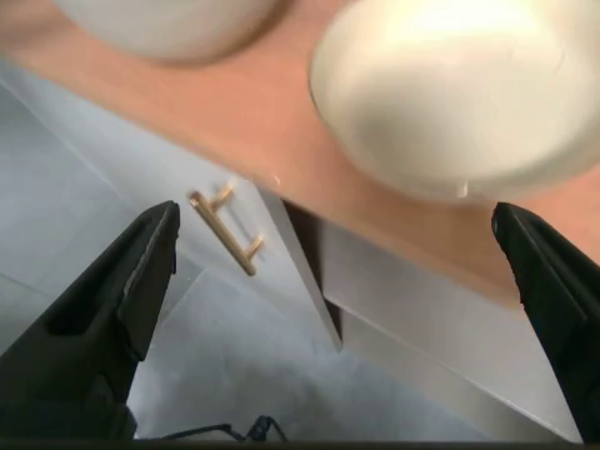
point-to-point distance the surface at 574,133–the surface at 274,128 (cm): 13.9
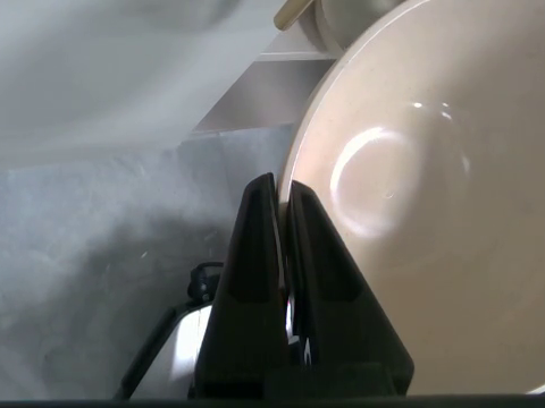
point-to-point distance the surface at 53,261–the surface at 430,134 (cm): 65.1
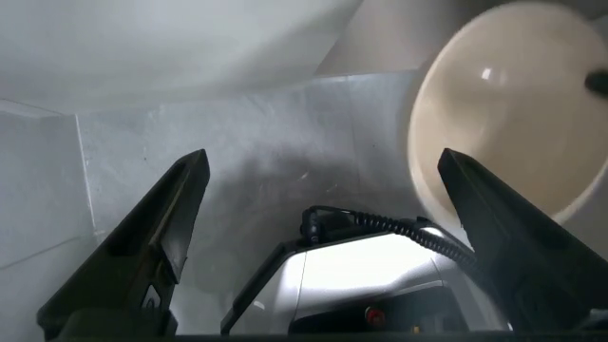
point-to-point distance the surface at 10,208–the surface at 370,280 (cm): 50.9
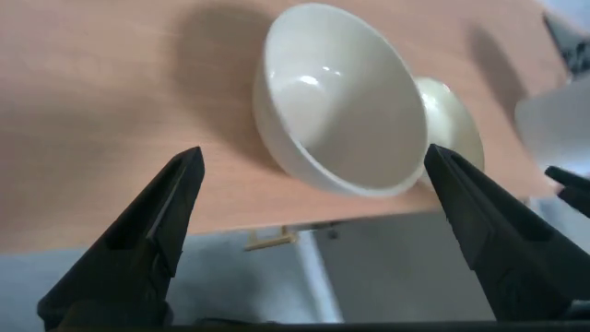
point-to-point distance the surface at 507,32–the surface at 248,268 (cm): 96.0
